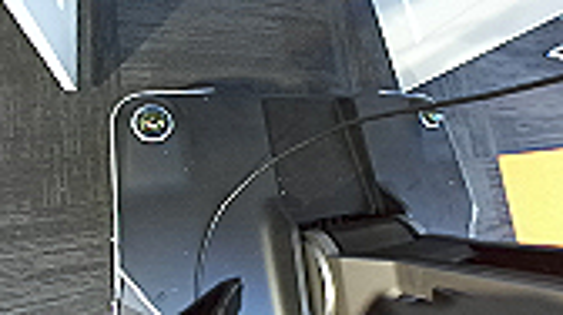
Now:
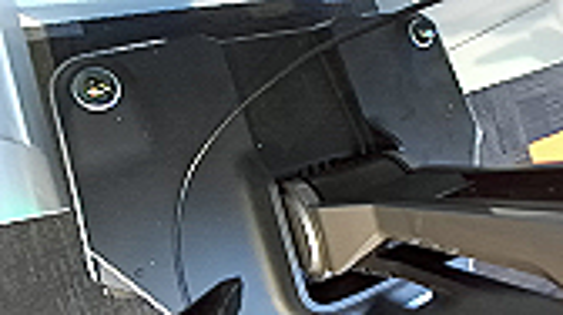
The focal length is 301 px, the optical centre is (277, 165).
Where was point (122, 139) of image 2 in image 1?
[166, 170]
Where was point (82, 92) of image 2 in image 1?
[139, 123]
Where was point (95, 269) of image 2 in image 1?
[121, 288]
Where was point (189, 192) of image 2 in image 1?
[217, 227]
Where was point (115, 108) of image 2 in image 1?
[165, 142]
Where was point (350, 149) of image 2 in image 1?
[362, 208]
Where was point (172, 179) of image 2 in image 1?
[204, 212]
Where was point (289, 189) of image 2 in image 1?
[310, 237]
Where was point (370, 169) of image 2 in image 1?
[383, 229]
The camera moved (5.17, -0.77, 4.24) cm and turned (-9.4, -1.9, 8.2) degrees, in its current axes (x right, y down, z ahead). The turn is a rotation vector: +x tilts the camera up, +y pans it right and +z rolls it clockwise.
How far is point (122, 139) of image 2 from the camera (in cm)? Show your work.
In image 1: (166, 170)
Lens distortion: small
Without the rotation = (166, 170) rotated by (9.4, 1.9, -8.2) degrees = (175, 136)
Shift in x = 175 − 122 = 53 px
Pixels from centre = 175 − 277 = -102 px
Depth = (focal length × move right − pixels from centre × move ahead) / shift = (301 × 5.17 − (-102) × 4.24) / 53 = (1556.17 − (-432.48)) / 53 = 1988.65 / 53 = 37.5 cm
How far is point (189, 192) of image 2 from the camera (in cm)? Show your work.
In image 1: (217, 227)
Lens distortion: small
Without the rotation = (217, 227) rotated by (9.4, 1.9, -8.2) degrees = (234, 184)
Shift in x = 234 − 189 = 45 px
Pixels from centre = 234 − 277 = -43 px
Depth = (focal length × move right − pixels from centre × move ahead) / shift = (301 × 5.17 − (-43) × 4.24) / 45 = (1556.17 − (-182.32)) / 45 = 1738.49 / 45 = 38.6 cm
